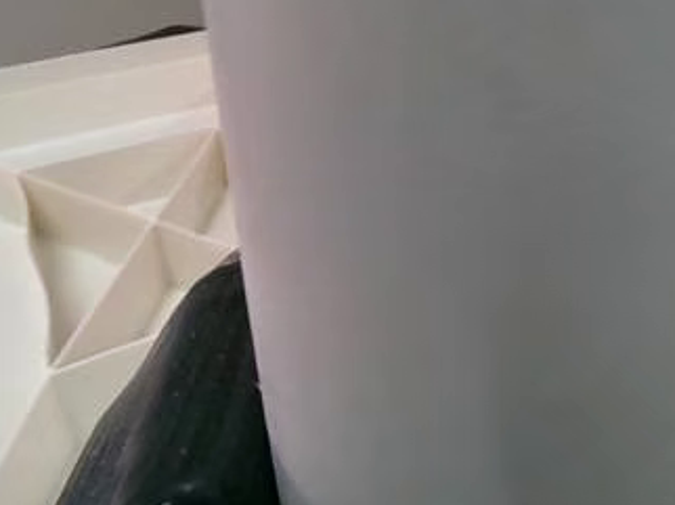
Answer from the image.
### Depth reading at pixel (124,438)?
63 millimetres

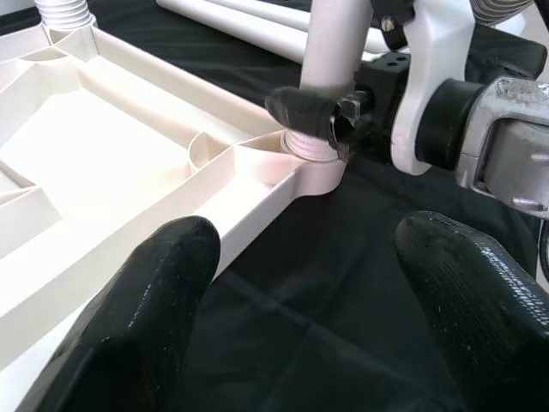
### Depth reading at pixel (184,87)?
315 millimetres

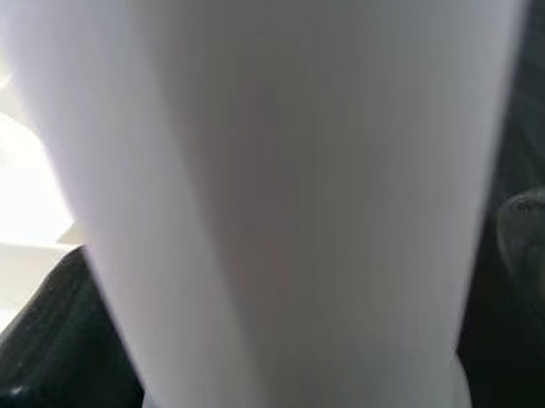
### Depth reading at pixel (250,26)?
44 millimetres

